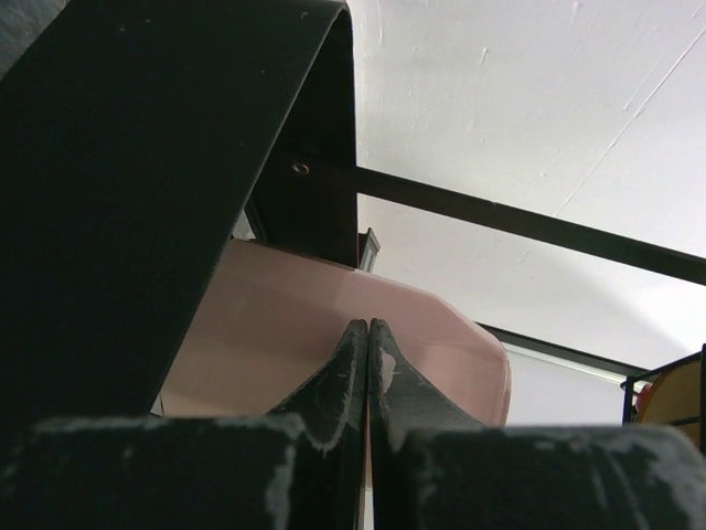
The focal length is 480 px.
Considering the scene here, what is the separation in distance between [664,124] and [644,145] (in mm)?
29

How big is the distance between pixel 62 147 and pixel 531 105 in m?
0.404

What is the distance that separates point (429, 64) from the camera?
399 millimetres

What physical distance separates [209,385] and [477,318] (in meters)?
0.897

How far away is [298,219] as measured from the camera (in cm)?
19.3

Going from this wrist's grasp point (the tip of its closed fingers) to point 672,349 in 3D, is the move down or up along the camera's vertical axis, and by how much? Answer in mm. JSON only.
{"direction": "down", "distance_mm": 133}

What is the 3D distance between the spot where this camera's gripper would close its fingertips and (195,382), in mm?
56

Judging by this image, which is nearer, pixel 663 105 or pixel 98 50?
pixel 98 50

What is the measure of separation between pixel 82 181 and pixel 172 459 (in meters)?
0.056

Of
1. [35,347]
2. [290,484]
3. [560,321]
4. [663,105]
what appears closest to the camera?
[290,484]

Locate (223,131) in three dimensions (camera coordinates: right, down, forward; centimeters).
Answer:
(-2.1, -2.1, 7.7)

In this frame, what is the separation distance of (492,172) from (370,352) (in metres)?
0.444

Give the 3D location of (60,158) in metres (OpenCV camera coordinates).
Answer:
(-0.046, -0.017, 0.076)

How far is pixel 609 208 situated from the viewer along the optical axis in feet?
1.660

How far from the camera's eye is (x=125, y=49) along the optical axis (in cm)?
8.6

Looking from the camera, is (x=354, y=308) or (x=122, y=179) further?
(x=354, y=308)

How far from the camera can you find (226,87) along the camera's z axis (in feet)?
0.266

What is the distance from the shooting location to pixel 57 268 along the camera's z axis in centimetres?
6.8

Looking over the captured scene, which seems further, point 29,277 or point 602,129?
point 602,129

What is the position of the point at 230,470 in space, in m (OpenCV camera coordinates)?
(-0.008, 0.014, 0.032)

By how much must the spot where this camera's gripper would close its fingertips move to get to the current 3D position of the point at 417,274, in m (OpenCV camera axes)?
(0.113, -0.002, 0.708)

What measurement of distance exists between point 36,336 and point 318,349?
8.9 centimetres

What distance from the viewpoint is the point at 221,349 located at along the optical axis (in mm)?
148

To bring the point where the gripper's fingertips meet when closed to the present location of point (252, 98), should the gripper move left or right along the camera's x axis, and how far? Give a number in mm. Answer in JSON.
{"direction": "left", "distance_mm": 21}

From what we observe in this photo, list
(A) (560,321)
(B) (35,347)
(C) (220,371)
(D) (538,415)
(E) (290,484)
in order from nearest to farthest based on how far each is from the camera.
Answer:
(E) (290,484), (B) (35,347), (C) (220,371), (A) (560,321), (D) (538,415)

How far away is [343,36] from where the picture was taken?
0.334ft

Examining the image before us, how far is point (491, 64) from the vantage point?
1.245 ft
